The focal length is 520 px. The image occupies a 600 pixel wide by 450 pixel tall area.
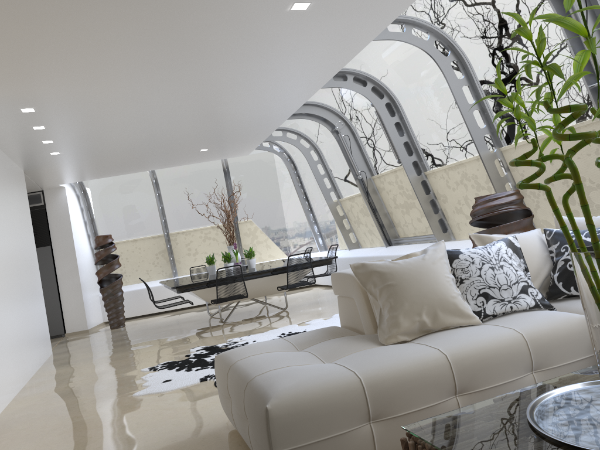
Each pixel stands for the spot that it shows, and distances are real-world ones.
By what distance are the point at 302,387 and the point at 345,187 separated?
25.3ft

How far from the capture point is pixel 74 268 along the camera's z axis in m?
10.2

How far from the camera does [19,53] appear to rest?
13.2 ft

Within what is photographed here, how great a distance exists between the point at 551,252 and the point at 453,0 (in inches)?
117

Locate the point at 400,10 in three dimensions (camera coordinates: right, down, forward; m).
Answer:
(0.86, -1.84, 4.45)

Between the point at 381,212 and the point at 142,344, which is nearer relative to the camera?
the point at 142,344

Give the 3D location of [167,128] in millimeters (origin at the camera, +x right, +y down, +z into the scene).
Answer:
(-1811, -1315, 7089)

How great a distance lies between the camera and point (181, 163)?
388 inches

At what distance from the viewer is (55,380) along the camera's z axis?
232 inches

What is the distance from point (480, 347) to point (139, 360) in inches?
187

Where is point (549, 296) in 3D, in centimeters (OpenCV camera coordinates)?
(152, 44, 316)

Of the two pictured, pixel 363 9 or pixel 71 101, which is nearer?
pixel 363 9

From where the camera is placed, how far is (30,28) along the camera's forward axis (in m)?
3.66

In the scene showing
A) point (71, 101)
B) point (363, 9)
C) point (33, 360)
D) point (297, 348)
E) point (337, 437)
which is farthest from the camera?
point (33, 360)

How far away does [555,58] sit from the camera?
15.6ft

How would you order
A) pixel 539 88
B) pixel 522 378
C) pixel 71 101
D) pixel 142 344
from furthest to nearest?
pixel 142 344
pixel 71 101
pixel 522 378
pixel 539 88

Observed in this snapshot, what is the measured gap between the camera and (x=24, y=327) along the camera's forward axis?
21.1ft

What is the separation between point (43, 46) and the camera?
13.0 feet

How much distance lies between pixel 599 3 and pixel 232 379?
4055 millimetres

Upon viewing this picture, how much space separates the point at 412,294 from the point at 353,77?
4878mm

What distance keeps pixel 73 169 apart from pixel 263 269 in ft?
12.4

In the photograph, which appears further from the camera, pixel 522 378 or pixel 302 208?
pixel 302 208

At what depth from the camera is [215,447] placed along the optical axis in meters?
3.04
